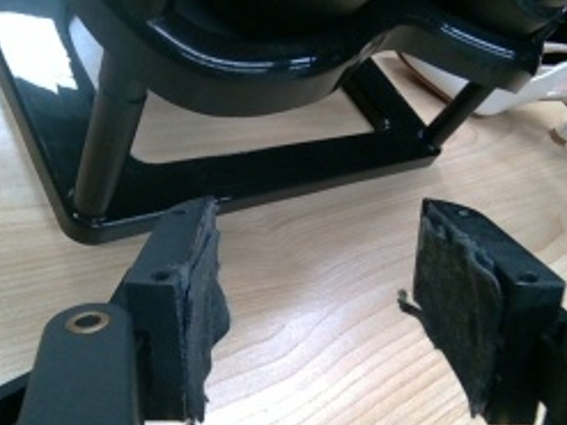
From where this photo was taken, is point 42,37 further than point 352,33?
Yes

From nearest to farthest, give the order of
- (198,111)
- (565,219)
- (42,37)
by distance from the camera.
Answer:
(198,111), (42,37), (565,219)

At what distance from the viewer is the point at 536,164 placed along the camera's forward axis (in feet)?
1.48

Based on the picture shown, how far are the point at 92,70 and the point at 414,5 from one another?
0.537 feet

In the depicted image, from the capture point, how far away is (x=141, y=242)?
0.722 feet

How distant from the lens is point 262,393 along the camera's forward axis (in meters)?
0.20

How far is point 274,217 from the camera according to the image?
0.27 metres

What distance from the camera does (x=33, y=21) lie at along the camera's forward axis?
25.6cm

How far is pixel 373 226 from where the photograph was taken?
0.977 ft

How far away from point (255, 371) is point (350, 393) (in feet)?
0.15

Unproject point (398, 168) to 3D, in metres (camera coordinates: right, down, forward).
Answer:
(0.076, -0.029, 0.337)

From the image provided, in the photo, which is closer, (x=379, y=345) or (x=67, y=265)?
(x=67, y=265)

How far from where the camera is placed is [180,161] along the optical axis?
246 millimetres

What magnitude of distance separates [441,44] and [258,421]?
18.5cm

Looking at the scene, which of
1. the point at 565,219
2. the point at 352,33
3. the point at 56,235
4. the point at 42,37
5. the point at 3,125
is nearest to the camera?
the point at 352,33

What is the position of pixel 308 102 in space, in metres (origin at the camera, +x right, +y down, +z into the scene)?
(0.009, -0.038, 0.174)

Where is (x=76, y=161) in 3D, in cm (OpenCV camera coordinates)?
(-9.0, -2.2, 21.6)

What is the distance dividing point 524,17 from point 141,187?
193mm

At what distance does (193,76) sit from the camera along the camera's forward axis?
0.15 meters

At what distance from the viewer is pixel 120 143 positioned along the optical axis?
0.578 feet

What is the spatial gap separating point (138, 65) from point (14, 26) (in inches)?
5.80

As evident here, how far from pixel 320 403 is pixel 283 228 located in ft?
0.30

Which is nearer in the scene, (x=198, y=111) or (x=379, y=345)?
(x=198, y=111)
